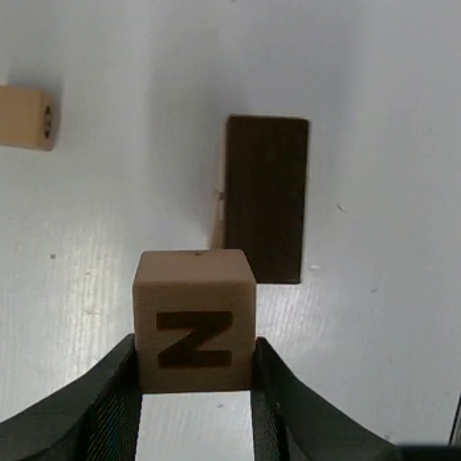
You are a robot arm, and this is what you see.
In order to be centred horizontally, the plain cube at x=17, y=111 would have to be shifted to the right.
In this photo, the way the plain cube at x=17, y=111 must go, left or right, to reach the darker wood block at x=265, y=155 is right.
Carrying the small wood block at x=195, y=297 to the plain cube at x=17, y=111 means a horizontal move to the left in the frame.
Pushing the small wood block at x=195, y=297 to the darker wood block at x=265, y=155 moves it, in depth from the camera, farther
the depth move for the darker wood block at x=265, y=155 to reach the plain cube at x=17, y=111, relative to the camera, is farther
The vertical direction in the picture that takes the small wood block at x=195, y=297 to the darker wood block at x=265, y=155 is up.
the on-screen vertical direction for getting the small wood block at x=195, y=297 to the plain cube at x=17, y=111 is up
